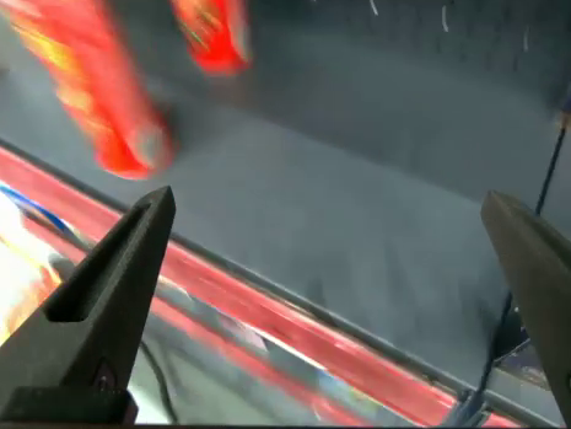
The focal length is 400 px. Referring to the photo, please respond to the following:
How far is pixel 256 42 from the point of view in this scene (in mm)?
455

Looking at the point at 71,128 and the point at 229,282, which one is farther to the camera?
the point at 71,128

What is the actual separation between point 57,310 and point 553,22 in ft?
1.309

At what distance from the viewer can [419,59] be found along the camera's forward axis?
40.6 cm

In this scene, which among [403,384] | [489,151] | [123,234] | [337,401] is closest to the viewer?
[123,234]

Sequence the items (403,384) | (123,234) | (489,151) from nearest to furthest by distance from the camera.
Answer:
(123,234)
(403,384)
(489,151)

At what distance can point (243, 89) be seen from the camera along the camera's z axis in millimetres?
413

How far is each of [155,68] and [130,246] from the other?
0.402 meters

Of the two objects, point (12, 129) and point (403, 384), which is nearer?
point (403, 384)

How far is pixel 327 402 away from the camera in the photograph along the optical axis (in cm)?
59.4

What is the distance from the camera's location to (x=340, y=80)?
407 mm

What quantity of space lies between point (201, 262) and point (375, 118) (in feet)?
0.674

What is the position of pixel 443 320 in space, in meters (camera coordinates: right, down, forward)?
(0.109, 0.073, 0.270)

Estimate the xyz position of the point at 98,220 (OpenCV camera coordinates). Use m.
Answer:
(-0.164, 0.005, 0.359)

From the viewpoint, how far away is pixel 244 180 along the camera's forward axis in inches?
13.76

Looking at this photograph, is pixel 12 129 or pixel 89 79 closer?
pixel 89 79

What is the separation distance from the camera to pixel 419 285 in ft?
0.932

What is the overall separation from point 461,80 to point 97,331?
412 millimetres

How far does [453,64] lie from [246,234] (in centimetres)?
26.8

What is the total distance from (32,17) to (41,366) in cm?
24.6

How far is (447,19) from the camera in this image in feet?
1.182

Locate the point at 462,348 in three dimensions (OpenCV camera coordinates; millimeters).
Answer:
(117, 89, 259)

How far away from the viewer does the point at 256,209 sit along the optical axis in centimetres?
33.2
